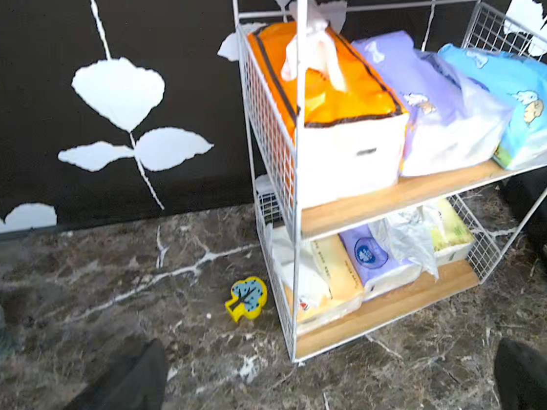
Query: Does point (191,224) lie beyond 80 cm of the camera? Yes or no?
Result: no
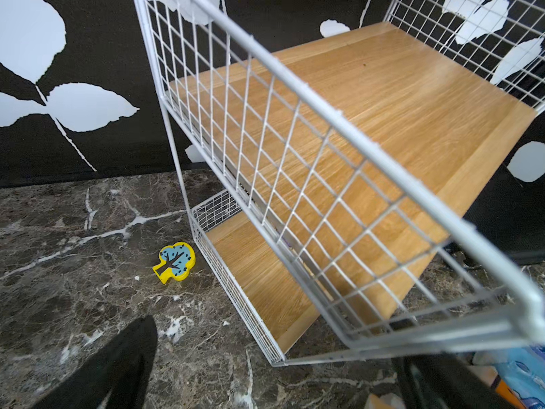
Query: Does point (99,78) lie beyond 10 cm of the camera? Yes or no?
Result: yes
